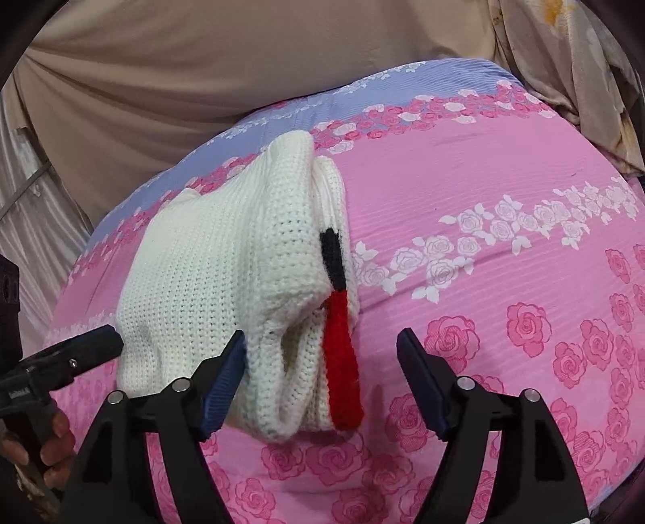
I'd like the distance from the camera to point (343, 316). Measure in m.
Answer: 0.131m
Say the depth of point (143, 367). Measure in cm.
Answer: 13.3cm
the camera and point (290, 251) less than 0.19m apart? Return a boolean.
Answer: true
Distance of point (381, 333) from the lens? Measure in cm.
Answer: 15.1cm
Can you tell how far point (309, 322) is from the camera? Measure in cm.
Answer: 12.6cm
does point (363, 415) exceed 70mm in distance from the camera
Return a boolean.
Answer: true
